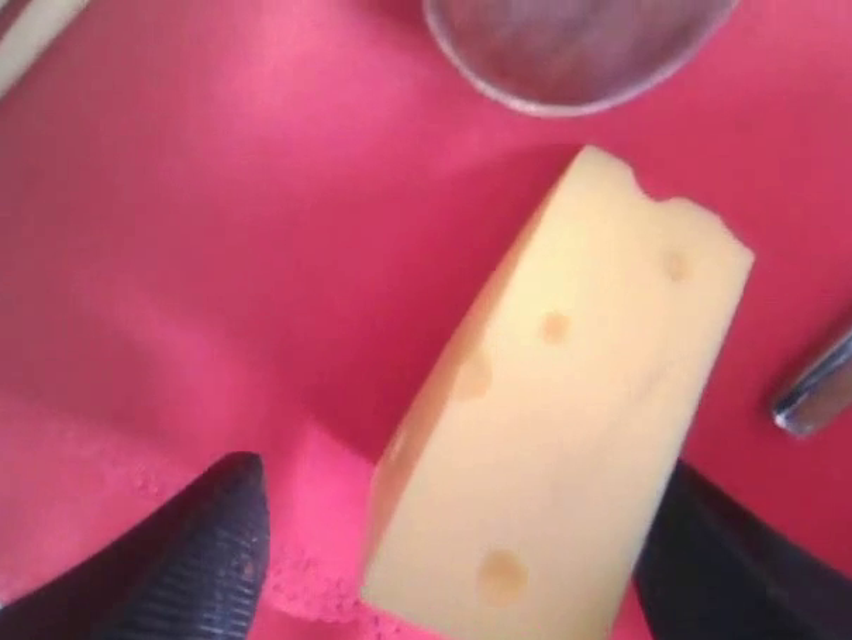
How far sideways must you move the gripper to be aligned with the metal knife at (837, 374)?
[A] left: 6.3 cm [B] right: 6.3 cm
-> B
